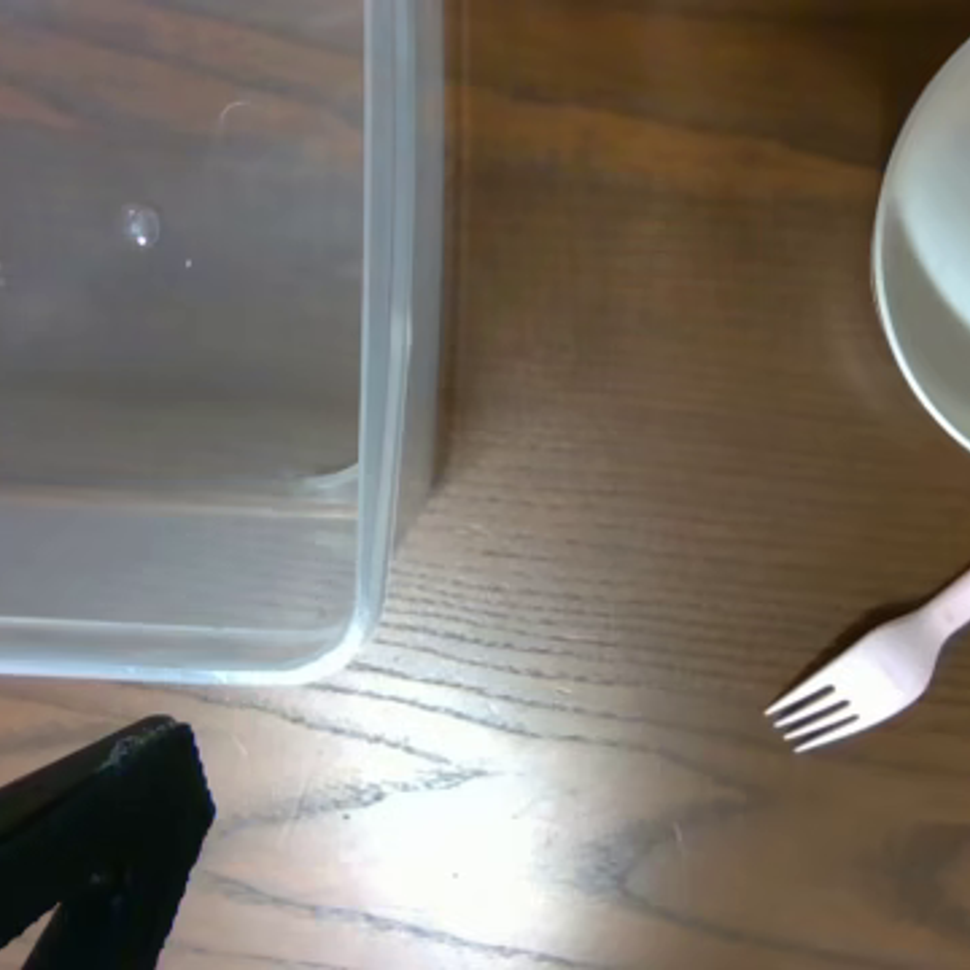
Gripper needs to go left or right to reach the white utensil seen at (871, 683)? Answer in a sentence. Aligning the TCP with the white utensil seen at (871, 683) requires a shift to the right.
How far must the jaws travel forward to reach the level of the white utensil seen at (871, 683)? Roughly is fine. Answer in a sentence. The axial distance from the jaws to the white utensil seen at (871, 683) is 140 millimetres.
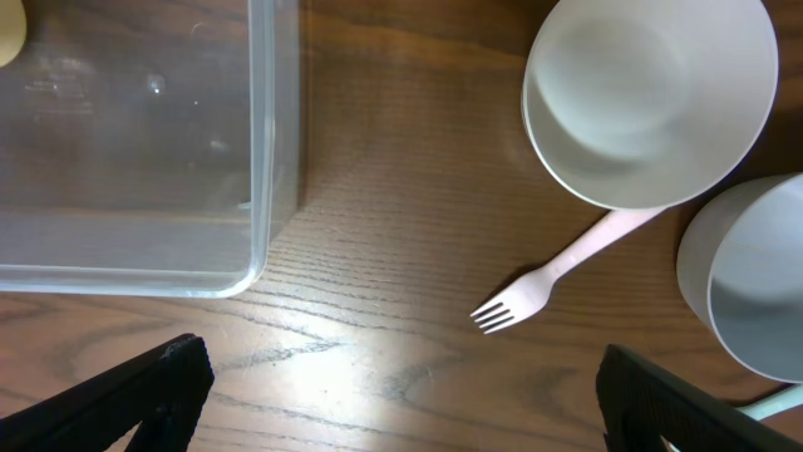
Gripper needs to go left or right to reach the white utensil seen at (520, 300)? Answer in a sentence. Aligning the TCP with the white utensil seen at (520, 300) requires a shift to the right.
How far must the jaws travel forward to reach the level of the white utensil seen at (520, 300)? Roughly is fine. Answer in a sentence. The axial distance from the jaws to the white utensil seen at (520, 300) is 143 millimetres.
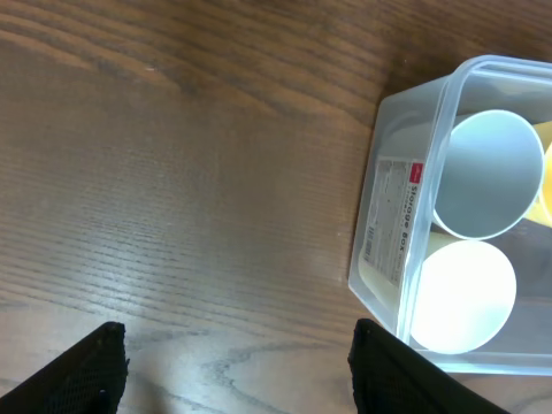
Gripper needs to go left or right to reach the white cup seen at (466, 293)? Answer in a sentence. Aligning the TCP with the white cup seen at (466, 293) requires a shift to the right.
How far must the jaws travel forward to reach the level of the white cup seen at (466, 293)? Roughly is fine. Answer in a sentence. The axial distance from the jaws to the white cup seen at (466, 293) is 113 millimetres.
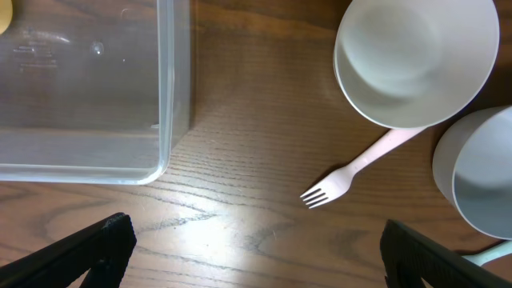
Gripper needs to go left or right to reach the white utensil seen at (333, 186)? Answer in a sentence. Aligning the TCP with the white utensil seen at (333, 186) requires a shift to the right.
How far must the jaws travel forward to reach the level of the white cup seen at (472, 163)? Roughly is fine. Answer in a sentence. The axial distance from the jaws to the white cup seen at (472, 163) is 155 millimetres.
